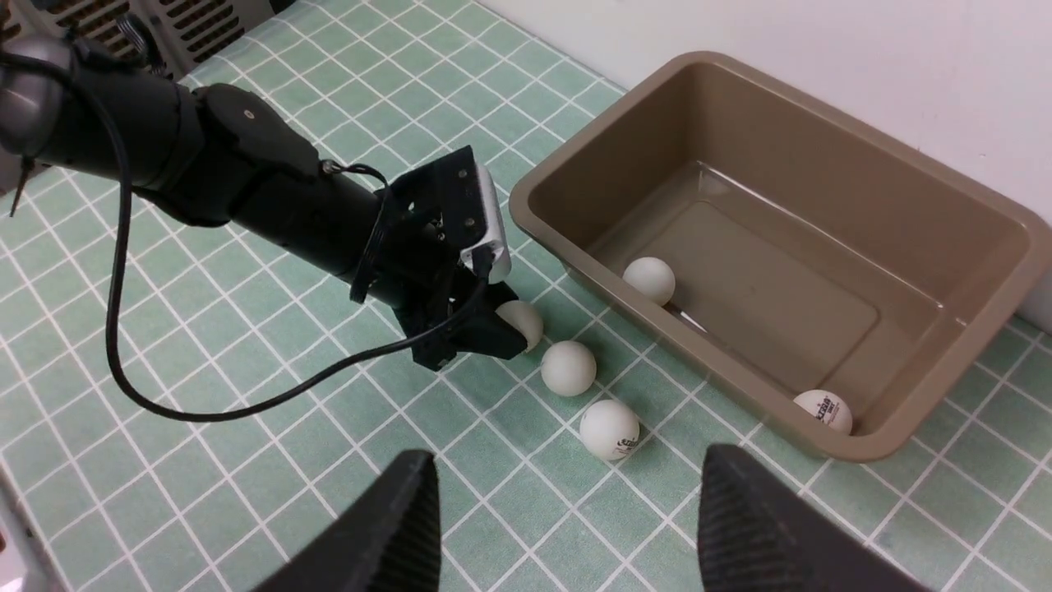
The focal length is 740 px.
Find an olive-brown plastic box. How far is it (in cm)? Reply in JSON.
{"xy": [856, 261], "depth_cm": 58.9}
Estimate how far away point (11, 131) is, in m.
0.313
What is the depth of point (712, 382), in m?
0.542
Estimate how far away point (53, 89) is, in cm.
31.4
